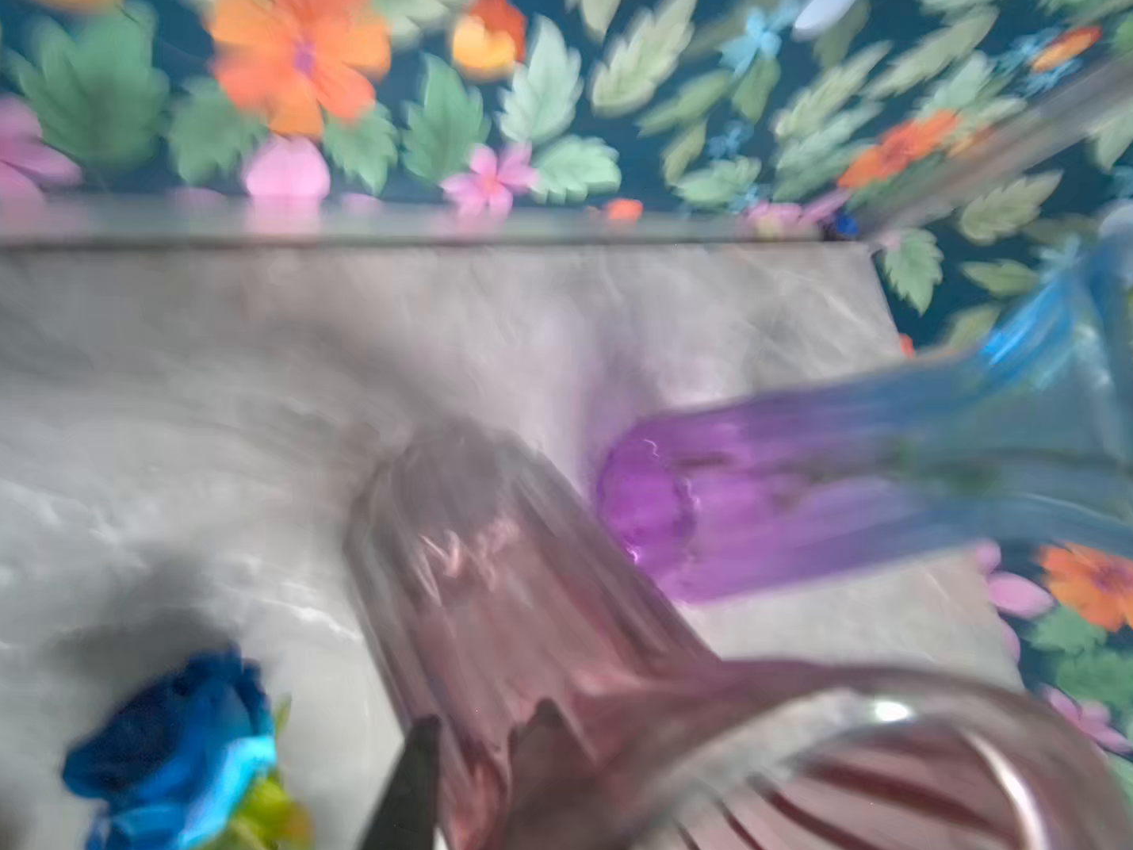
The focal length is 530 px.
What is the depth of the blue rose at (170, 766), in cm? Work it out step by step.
Actual size: about 5.4 cm
Edge pixels: (122, 705), (220, 831)
Apparent size = sqrt((220 - 122)^2 + (831 - 705)^2) = 160 px
Distance = focal length * actual size / apparent size = 530 * 5.4 / 160 = 17.9 cm
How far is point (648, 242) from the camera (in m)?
0.416
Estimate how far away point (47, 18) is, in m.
0.183
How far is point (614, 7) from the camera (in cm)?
24.7
